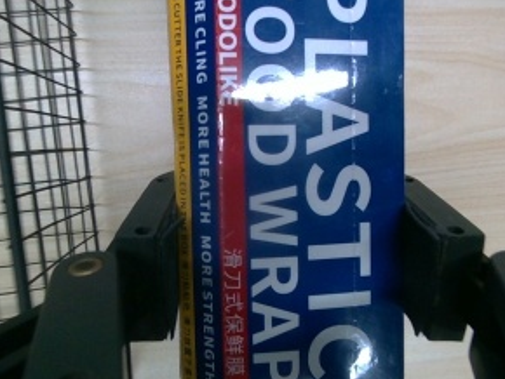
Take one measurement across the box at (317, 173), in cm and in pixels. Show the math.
Physical span ≈ 4.9 cm
Edge pixels: (176, 173), (403, 173)
Apparent span = 403 - 176 = 227 px
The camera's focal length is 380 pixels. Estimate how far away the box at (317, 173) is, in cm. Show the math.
Distance = focal length * physical span / apparent span = 380 * 4.9 / 227 = 8.2 cm
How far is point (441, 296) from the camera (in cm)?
7.2
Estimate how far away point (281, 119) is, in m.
0.08
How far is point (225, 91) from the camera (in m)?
0.08
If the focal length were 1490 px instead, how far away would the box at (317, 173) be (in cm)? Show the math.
Distance = focal length * physical span / apparent span = 1490 * 4.9 / 227 = 32.2 cm
